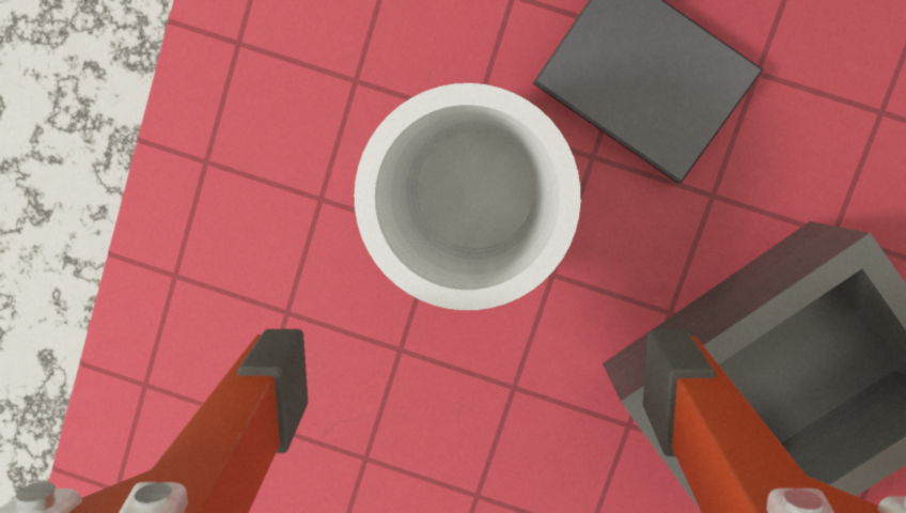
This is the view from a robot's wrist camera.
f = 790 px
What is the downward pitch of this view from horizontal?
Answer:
roughly 82°
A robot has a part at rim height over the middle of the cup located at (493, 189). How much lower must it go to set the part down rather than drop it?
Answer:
roughly 2.2 in
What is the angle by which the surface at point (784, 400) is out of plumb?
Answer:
roughly 90°
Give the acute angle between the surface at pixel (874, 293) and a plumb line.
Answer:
roughly 1°
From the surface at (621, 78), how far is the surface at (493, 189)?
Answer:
roughly 1.9 in
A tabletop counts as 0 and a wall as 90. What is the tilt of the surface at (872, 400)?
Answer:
roughly 90°
